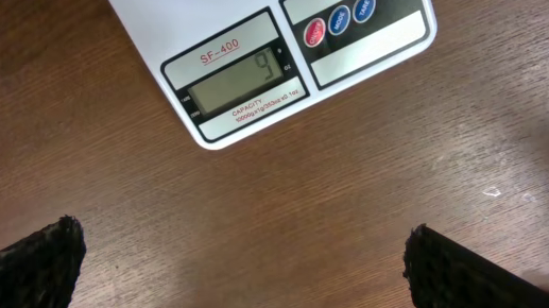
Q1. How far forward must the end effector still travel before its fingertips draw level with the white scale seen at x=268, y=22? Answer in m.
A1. Approx. 0.118 metres

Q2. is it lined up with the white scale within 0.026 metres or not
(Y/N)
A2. N

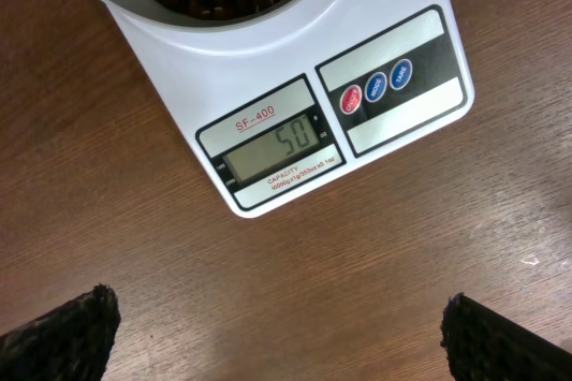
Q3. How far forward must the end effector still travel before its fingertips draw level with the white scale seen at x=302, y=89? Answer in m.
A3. Approx. 0.118 metres

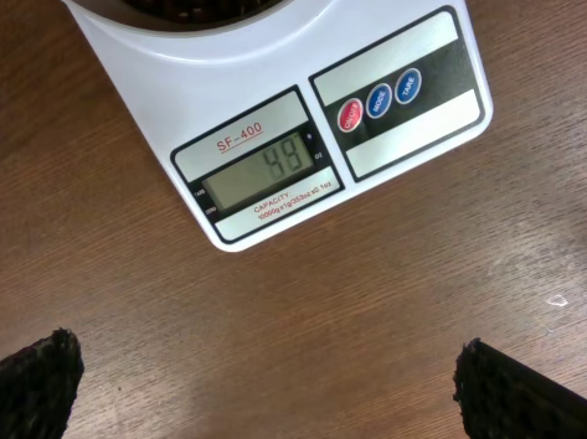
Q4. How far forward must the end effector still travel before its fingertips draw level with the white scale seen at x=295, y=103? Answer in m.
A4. Approx. 0.118 metres

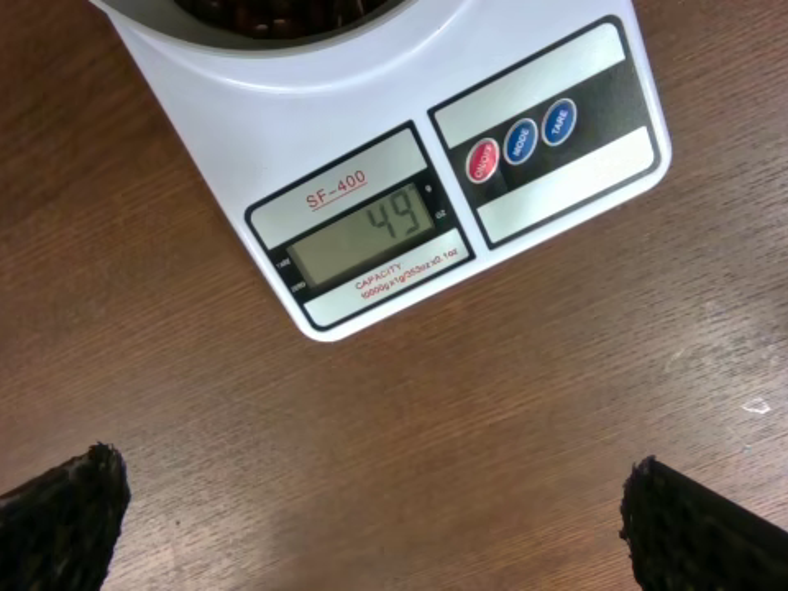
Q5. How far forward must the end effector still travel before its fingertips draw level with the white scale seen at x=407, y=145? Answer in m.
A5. Approx. 0.118 metres

